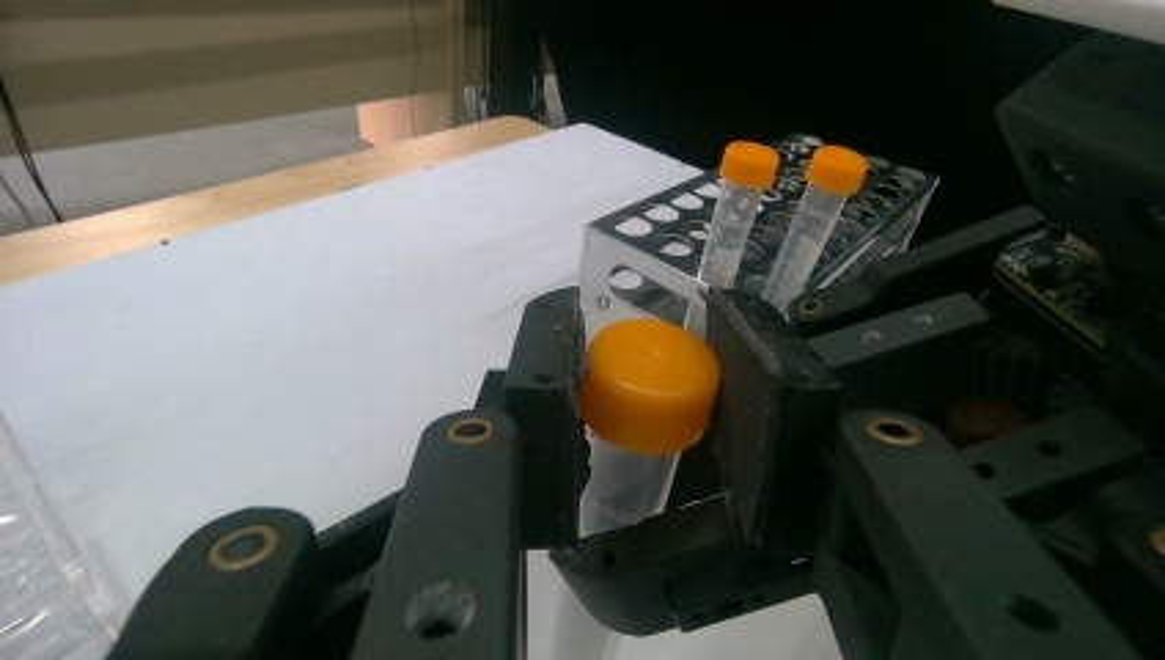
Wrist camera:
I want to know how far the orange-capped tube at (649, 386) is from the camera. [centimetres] 9.4
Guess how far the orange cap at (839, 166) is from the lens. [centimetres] 22.5
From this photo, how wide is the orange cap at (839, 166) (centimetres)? 2.2
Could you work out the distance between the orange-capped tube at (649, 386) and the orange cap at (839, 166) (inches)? 6.8
